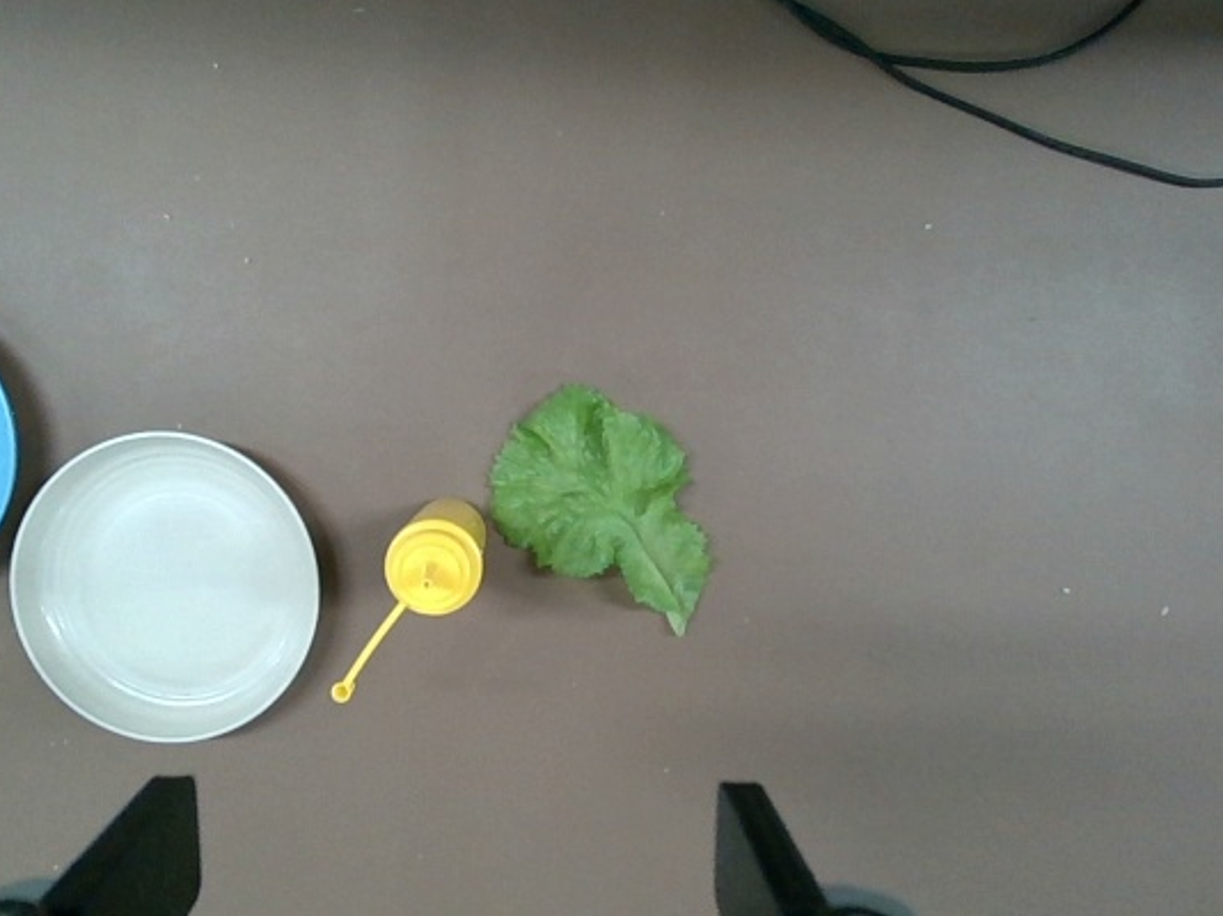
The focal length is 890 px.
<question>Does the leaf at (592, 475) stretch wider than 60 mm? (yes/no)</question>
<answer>Yes.</answer>
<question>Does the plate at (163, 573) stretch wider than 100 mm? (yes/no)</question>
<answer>Yes.</answer>
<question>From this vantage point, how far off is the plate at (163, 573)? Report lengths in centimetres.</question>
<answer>Somewhere near 57.4 cm.</answer>
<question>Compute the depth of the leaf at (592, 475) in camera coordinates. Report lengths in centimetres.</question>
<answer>55.9 cm, roughly.</answer>
